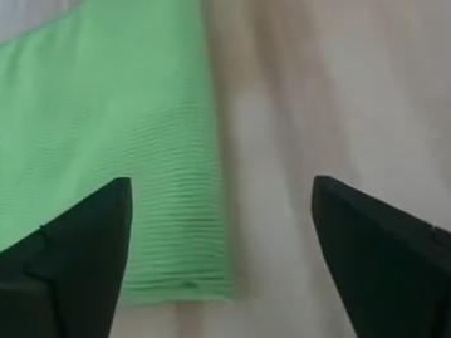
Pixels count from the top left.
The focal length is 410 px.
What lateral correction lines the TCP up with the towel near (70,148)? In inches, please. left: 2.5 inches
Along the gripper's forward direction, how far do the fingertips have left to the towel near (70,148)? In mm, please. 77 millimeters
